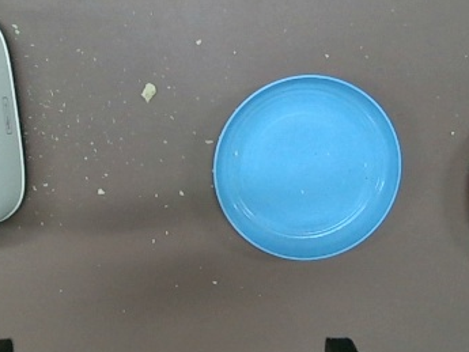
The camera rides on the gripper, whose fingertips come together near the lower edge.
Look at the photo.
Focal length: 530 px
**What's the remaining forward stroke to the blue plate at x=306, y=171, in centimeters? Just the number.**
41.4

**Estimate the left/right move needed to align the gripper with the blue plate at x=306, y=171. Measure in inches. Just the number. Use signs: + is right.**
4.8

